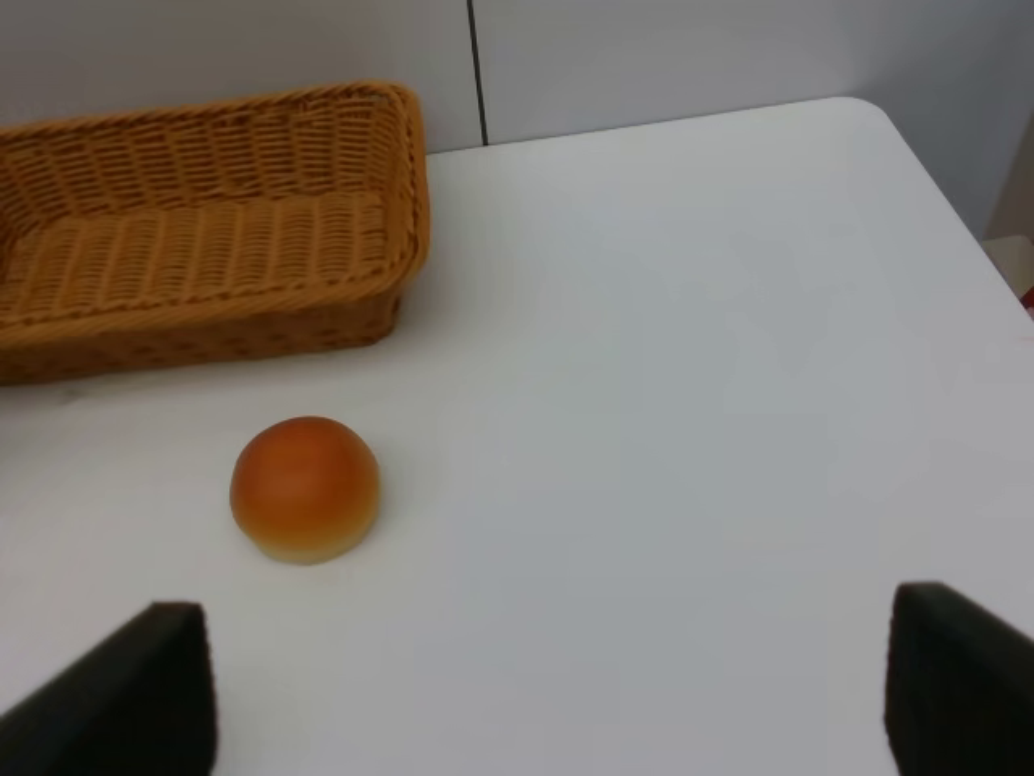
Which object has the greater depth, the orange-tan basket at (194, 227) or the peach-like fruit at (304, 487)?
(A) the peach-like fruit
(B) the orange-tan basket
B
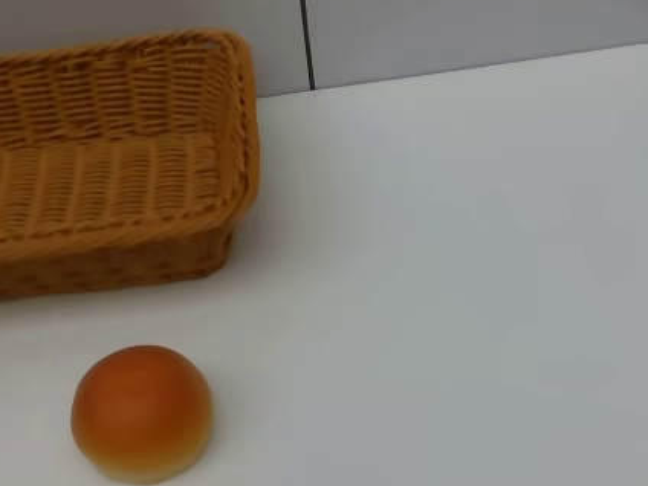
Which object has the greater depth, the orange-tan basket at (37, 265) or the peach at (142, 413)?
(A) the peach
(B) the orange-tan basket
B
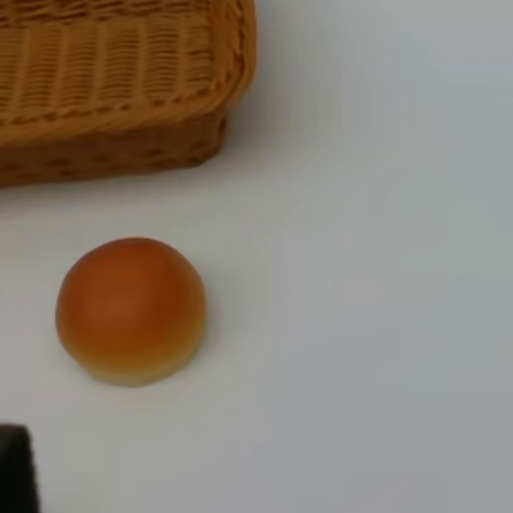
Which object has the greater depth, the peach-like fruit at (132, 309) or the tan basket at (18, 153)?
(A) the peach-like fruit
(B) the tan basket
B
